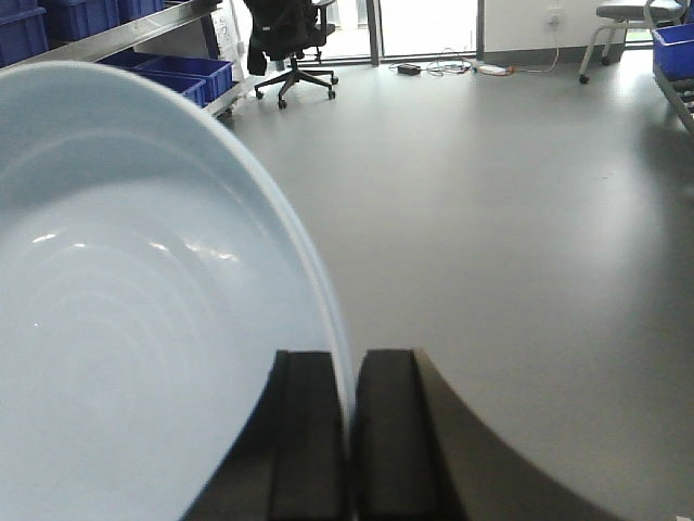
Where along the depth axis is the pale plate at column 129, row 326, counting from the camera? Answer in a sentence.
Answer: I'd estimate 165 millimetres.
Is point column 464, row 220 or is point column 222, row 256 the farther one from the camera? Answer in a sentence.
Answer: My answer is point column 464, row 220.
Distance from camera to point column 452, row 136: does it exceed 2200 millimetres? True or false?
Answer: True
the depth at point column 656, row 495? Answer in a sentence.
Answer: I'd say 1110 millimetres.
Say how far point column 222, row 256 is from the pale plate at column 129, row 326. Tell me briefly.
Answer: ~36 millimetres
How far away does point column 33, row 35 sit from the point where this was shot? Answer in a sentence.
Answer: It's roughly 1903 millimetres from the lens.
Could you estimate how far point column 308, row 502 is from the camera? Answer in a sentence.
Answer: The camera is 74 millimetres from point column 308, row 502.
